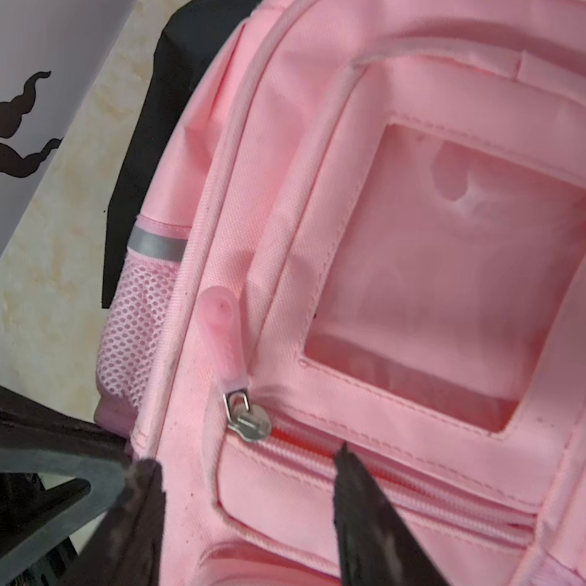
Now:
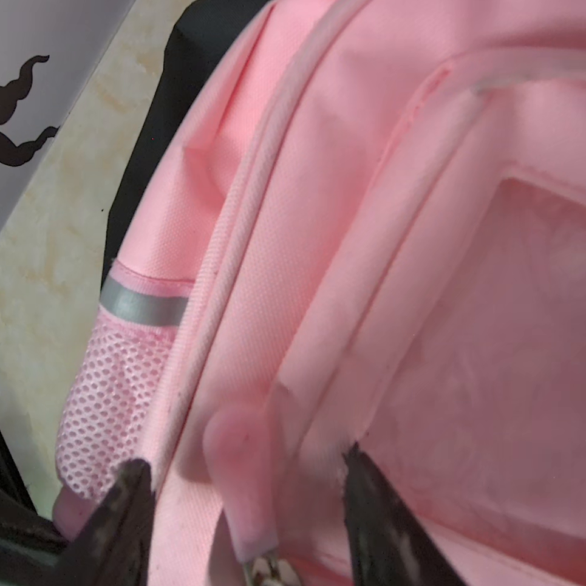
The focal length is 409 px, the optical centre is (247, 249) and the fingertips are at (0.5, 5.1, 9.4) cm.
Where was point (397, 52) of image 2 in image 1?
[319, 50]
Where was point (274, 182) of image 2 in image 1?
[243, 142]
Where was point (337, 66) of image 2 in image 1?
[280, 62]
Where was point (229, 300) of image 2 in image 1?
[217, 224]
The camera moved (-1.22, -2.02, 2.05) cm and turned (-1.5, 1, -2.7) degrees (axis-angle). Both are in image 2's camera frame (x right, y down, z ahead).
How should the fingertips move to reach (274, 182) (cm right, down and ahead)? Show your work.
Same point in image 1: (243, 142)
Lens distortion: small
Corrected for the turn = (243, 142) rotated by (1.5, -1, 2.7) degrees = (241, 130)
Shift in y = 130 - 182 = -52 px
Pixels from centre = 130 - 249 = -119 px
Depth = (focal length * move down - pixels from centre * move ahead) / shift = (409 * (-2.02) - (-119) * 2.05) / (-52) = (-826.18 - (-243.95)) / (-52) = -582.23 / (-52) = 11.2 cm
Right of the camera = (x - centre x) * depth / focal length = (274 - 247) * 11.2 / 409 = 0.7 cm
Down from the camera = (y - centre y) * depth / focal length = (182 - 249) * 11.2 / 409 = -1.8 cm
From the fingertips = (right, down, depth) - fingertips = (0.7, -1.8, 11.2) - (0.5, 5.1, 9.4) = (0.2, -6.9, 1.8) cm
If I closed now, would that point be between the fingertips? no
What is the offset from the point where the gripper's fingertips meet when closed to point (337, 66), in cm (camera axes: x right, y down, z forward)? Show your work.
Same point in image 1: (280, 62)
Lens distortion: small
Corrected for the turn = (280, 62) rotated by (1.5, -1, 2.7) degrees = (282, 51)
Shift in x = 282 - 337 = -55 px
Pixels from centre = 282 - 247 = 35 px
Depth = (focal length * move right - pixels from centre * move ahead) / shift = (409 * (-1.22) - 35 * 2.05) / (-55) = (-498.98 - 71.75) / (-55) = -570.73 / (-55) = 10.4 cm
Right of the camera ~ 2.3 cm
Down from the camera ~ -4.3 cm
From the fingertips = (right, down, depth) - fingertips = (2.3, -4.3, 10.4) - (0.5, 5.1, 9.4) = (1.8, -9.4, 1.0) cm
If I closed now, would that point be between the fingertips? no
